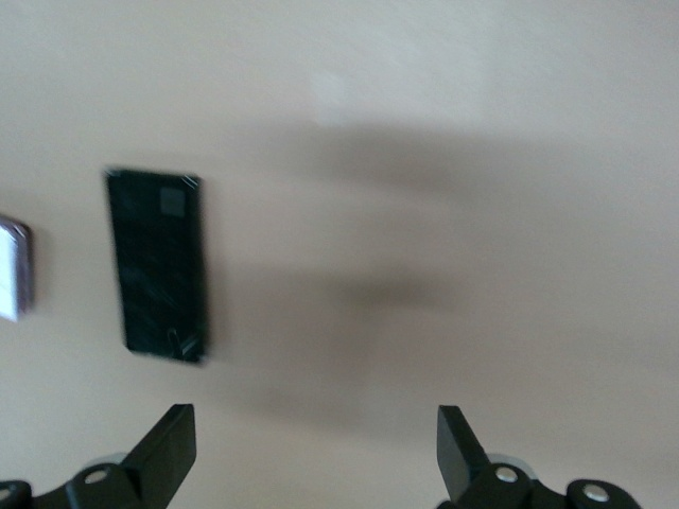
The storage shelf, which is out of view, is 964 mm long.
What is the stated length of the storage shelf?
The storage shelf is 964 mm long.
Is the point at pixel (14, 268) inside 20 inches of the manipulator's finger tips? Reply YES or NO.
YES
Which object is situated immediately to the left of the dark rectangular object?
A pale object with a dark edge
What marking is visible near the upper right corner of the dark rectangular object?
A small grey square
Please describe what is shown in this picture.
A black, flat rectangular object and a partly visible pale object rest on a plain beige surface, with two black gripper fingers at the lower edge.
Horizontal and vertical move so the jaws point at the point at pixel (157, 265)?
Getting the TCP in line with the point at pixel (157, 265) takes 5.4 inches left and 1.7 inches up.
